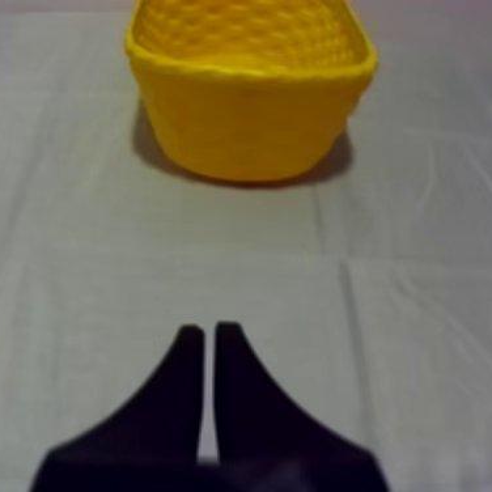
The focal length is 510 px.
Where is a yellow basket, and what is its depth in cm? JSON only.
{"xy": [234, 72], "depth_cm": 29.4}
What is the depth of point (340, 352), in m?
0.298
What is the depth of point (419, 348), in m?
0.306
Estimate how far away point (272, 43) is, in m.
0.484
